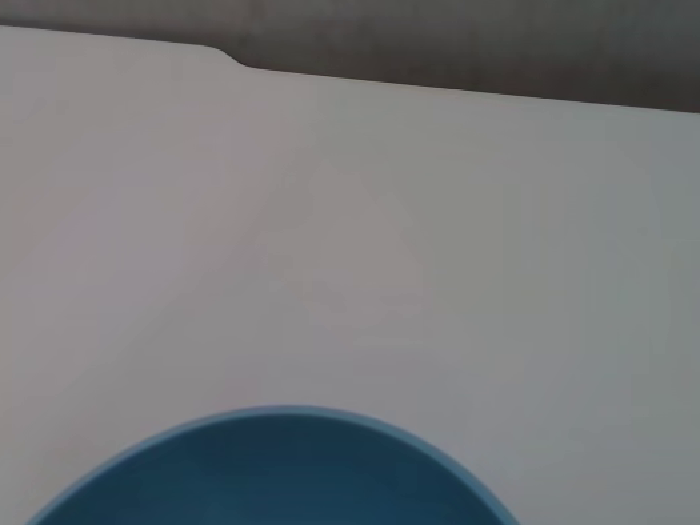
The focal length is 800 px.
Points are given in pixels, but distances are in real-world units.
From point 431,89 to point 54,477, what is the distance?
1.086 feet

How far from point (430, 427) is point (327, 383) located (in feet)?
0.167

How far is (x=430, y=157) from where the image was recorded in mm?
475

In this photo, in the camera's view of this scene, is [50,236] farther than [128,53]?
No

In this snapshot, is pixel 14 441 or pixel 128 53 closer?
pixel 14 441

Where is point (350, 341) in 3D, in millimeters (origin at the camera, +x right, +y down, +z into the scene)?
(0, 37, 372)

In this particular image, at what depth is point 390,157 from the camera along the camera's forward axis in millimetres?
480

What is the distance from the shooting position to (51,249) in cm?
45.2

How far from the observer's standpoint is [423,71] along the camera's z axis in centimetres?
56.1

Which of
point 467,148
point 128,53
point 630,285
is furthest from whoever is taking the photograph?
point 128,53

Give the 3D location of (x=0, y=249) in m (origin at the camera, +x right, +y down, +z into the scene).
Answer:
(-0.195, -0.007, 0.458)

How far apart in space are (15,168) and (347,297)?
0.851ft

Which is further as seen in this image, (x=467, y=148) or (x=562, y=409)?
(x=467, y=148)

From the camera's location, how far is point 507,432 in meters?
0.325

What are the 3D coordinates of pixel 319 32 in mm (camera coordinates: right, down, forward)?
(-22, -165, 578)

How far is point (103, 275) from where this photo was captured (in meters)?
0.431

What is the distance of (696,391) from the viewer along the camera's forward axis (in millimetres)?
329

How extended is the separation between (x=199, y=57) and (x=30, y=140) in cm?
14.0

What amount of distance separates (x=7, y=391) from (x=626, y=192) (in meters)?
0.322

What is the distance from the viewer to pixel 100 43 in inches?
25.67

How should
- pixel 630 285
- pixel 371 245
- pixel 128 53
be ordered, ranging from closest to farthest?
pixel 630 285 < pixel 371 245 < pixel 128 53

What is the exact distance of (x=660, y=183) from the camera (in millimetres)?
429

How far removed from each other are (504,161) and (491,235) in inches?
2.55
